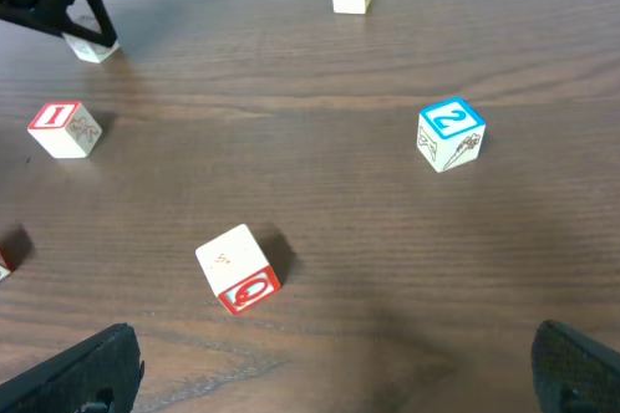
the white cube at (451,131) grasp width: 4 cm
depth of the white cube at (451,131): 24 cm
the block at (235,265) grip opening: 3 cm
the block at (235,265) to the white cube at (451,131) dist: 14 cm
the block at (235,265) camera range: 21 cm
